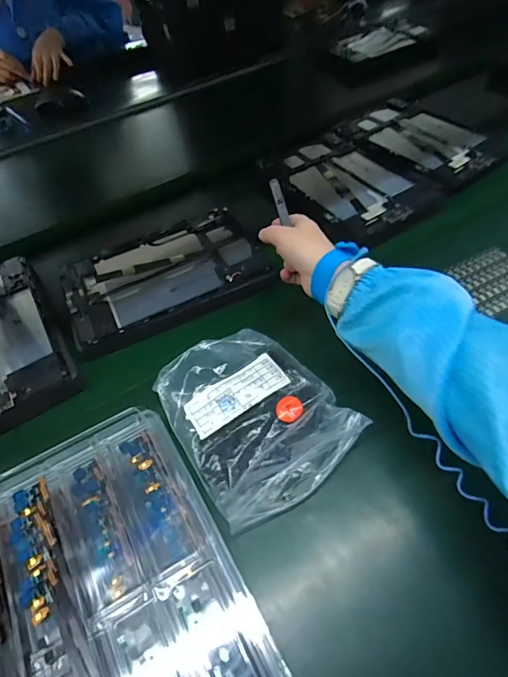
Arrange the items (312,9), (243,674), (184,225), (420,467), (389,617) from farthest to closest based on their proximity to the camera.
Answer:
(312,9) > (184,225) > (420,467) > (389,617) > (243,674)

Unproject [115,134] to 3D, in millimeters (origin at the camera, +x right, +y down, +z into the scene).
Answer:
(-380, -559, 1144)

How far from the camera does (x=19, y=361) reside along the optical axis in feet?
1.548

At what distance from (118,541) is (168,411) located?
11.7cm

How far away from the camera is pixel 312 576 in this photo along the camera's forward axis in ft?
1.042

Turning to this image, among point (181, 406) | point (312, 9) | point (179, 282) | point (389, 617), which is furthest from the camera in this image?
point (312, 9)

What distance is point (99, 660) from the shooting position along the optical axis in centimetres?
26.8

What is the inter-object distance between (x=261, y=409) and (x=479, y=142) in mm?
521

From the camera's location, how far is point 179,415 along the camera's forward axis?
389 millimetres

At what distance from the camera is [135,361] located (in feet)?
1.457

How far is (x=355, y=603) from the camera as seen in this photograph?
0.307 metres

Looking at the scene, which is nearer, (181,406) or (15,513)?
(15,513)

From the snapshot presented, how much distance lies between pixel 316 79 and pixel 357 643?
1228 millimetres

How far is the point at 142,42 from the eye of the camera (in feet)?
3.138

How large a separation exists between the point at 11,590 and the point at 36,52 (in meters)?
1.039

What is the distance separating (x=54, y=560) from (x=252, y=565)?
147 mm

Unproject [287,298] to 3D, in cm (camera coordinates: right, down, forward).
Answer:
(3.8, -4.4, 46.7)

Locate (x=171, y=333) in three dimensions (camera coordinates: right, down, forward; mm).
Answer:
(-91, -6, 463)

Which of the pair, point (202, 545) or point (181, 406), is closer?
point (202, 545)

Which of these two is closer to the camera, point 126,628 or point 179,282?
point 126,628

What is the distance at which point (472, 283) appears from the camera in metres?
0.487

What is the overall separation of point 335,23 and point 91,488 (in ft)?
3.732

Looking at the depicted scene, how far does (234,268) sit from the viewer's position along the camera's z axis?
0.505m
